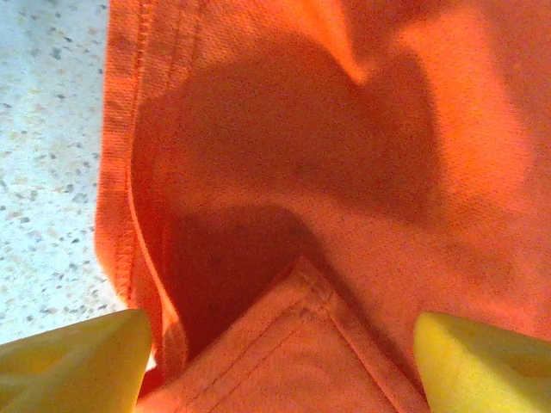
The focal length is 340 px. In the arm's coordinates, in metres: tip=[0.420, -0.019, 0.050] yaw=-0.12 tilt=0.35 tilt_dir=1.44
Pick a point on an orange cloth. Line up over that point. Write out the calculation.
Orange cloth: at (360, 138)
Spot straight below the gripper: (280, 286)
Error right in the picture ~ 0.029 m
Error up in the picture ~ 0.055 m
Picture right, in the arm's axes = (cos(yaw), sin(yaw)) = (cos(-0.12), sin(-0.12)) = (0.993, -0.120)
Picture up, in the arm's axes = (-sin(yaw), cos(yaw)) = (0.120, 0.993)
Move = error right * picture right + error up * picture up = 0.029 * (0.993, -0.120) + 0.055 * (0.120, 0.993) = (0.035, 0.051) m
New position = tip + move = (0.420, -0.019) + (0.035, 0.051) = (0.455, 0.032) m
Distance to move = sqrt(0.035**2 + 0.051**2) = 0.062 m
Already lined up (within 0.02 m)? 0.062 >= 0.02, so no
